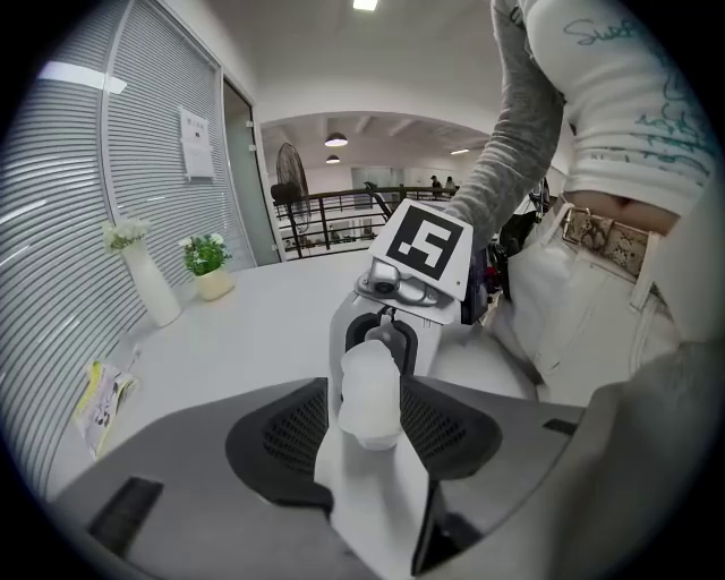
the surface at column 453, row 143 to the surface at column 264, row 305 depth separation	321.4 centimeters.
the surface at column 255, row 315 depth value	33.6 centimeters.
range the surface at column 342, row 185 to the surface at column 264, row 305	454.8 centimeters.
